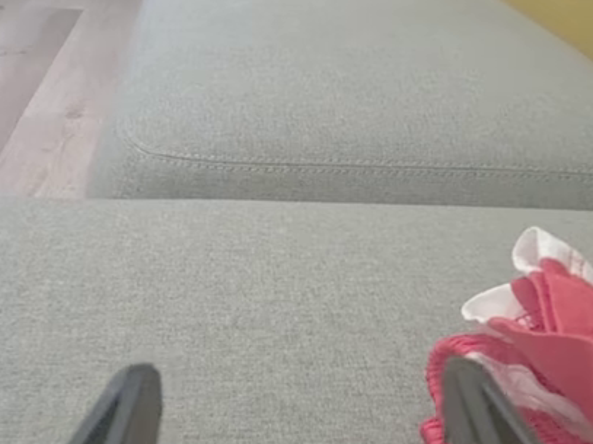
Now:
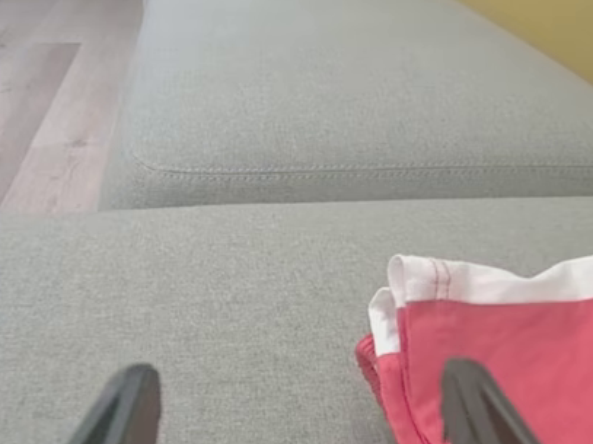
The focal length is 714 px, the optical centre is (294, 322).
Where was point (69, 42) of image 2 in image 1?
[70, 9]
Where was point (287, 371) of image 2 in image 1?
[296, 425]
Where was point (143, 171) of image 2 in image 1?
[137, 153]
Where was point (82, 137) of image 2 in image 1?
[77, 108]
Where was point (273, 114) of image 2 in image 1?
[284, 98]
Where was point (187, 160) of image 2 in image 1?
[186, 145]
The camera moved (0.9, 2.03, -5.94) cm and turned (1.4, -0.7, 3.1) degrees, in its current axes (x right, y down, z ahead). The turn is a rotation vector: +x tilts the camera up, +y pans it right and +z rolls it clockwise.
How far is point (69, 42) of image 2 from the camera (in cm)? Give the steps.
In image 1: (70, 9)
Lens distortion: small
Corrected for the turn = (70, 9) rotated by (-1.4, 0.7, -3.1) degrees = (66, 43)
Parallax in x = 66 - 69 = -3 px, too small to triangulate
Depth by eye ≈ 226.8 cm
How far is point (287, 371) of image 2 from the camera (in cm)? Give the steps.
In image 1: (296, 425)
Lens distortion: small
Corrected for the turn = (296, 425) rotated by (-1.4, 0.7, -3.1) degrees = (311, 442)
Parallax in y = 442 - 371 = 71 px
Pixels from centre = 442 - 322 = 120 px
Depth = (focal length · move down - pixels from centre · move ahead) / parallax = (714 · 2.03 - 120 · (-5.94)) / 71 = (1449.42 - (-712.8)) / 71 = 2162.22 / 71 = 30.5 cm
